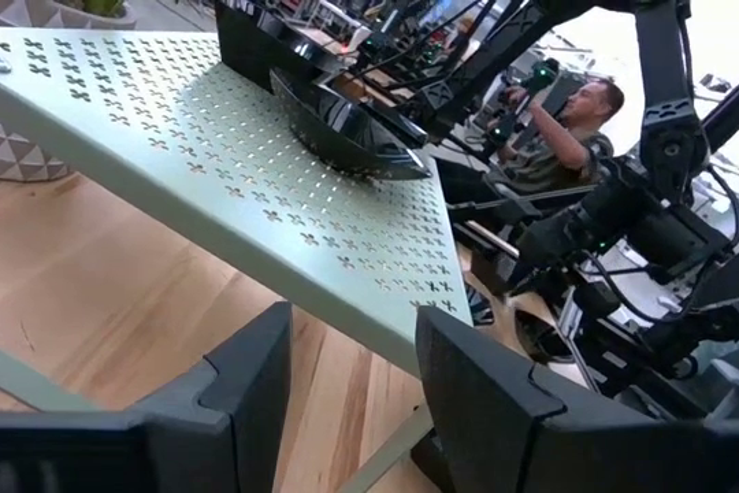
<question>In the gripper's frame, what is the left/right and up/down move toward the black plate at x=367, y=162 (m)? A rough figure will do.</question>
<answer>0.01 right, 0.02 up</answer>
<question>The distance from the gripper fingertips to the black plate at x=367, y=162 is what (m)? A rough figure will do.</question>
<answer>0.12</answer>
